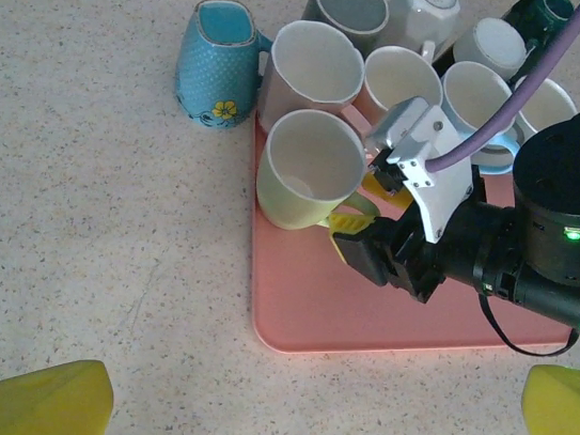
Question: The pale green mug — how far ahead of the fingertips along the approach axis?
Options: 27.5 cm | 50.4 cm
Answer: 27.5 cm

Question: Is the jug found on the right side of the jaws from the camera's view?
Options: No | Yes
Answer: No

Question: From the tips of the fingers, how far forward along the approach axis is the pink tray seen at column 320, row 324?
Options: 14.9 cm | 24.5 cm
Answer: 24.5 cm

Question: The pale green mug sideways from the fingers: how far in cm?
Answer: left 0.8 cm

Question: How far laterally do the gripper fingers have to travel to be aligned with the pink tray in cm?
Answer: right 0.5 cm

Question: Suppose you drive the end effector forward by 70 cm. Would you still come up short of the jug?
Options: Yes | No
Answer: No

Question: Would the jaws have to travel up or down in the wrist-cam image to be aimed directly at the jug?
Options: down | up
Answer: up

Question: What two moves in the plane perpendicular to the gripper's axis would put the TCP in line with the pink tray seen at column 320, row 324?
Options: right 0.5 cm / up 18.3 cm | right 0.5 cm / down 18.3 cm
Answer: right 0.5 cm / down 18.3 cm

